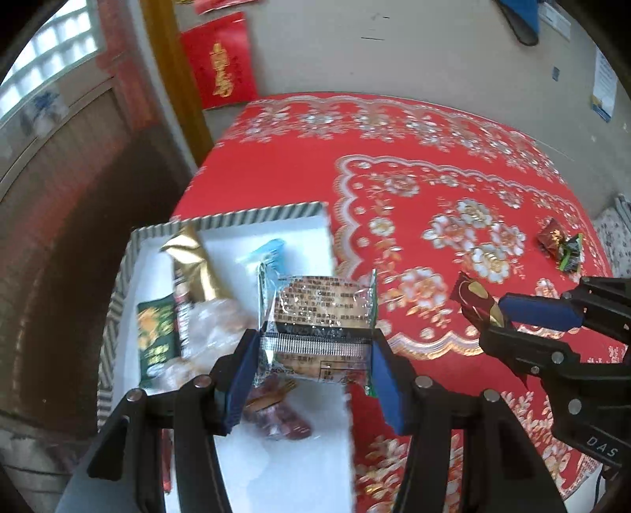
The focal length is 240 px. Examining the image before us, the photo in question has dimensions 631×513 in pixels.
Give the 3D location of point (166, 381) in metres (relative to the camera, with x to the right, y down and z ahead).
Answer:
(-0.099, 0.074, 0.131)

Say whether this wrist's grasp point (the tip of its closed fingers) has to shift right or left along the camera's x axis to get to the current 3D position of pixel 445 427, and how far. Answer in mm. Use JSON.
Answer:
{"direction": "right", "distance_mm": 39}

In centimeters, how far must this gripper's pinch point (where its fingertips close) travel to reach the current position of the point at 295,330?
2.9

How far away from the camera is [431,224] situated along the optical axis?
25.3 centimetres

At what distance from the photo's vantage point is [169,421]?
0.197 ft

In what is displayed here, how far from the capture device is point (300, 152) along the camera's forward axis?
333 mm

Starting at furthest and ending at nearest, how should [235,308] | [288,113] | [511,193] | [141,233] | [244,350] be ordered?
[288,113] > [511,193] > [141,233] > [235,308] > [244,350]

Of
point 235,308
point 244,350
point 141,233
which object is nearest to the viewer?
point 244,350

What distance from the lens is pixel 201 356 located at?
5.39 inches

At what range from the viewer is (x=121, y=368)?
0.578 feet

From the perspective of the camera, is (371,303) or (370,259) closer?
(371,303)

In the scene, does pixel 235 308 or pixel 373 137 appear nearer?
pixel 235 308

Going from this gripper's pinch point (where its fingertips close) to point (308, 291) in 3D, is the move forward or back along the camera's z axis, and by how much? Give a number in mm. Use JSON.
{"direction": "back", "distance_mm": 19}

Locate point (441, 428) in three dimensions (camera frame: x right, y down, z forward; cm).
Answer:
(3.8, 4.6, 5.2)

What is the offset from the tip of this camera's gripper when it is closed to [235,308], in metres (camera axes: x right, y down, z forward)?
(-0.047, -0.012, 0.015)

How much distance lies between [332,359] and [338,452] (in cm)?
11.2

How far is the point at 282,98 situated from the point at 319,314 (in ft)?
1.86

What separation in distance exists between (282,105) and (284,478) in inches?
24.09

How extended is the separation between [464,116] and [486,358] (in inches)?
22.94

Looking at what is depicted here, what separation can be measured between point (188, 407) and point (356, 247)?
0.21m

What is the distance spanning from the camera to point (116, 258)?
37.9 centimetres

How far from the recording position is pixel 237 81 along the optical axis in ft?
1.45

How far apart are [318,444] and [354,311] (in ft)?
0.41

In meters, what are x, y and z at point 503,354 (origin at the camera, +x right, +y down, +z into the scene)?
(0.100, 0.043, 0.091)

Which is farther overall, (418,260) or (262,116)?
(262,116)

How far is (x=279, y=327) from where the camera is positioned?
104 millimetres

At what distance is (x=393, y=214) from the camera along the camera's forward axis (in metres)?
0.26
